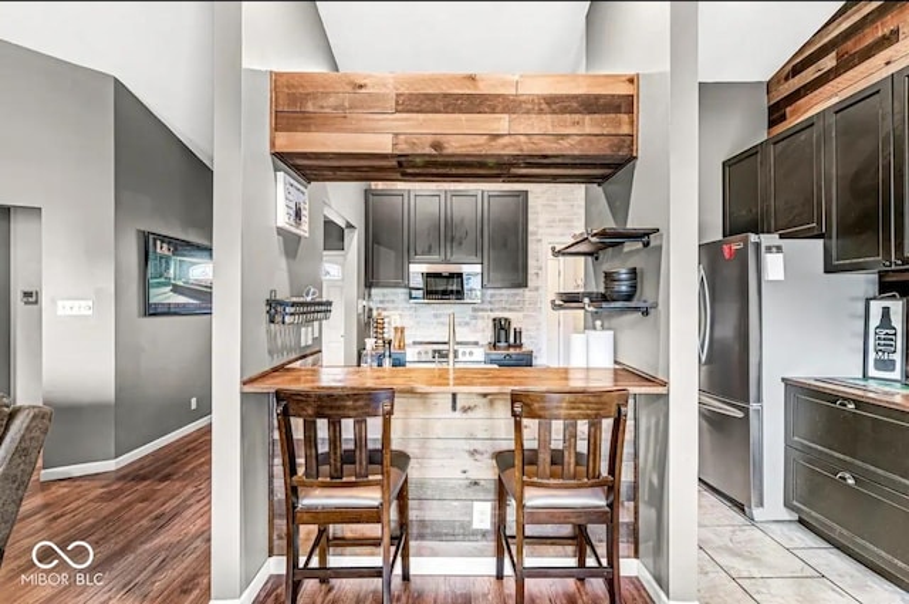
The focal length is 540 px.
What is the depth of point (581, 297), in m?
3.078
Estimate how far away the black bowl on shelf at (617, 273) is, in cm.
254.1
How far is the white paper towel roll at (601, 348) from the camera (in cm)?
280.9
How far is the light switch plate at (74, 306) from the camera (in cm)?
395.3
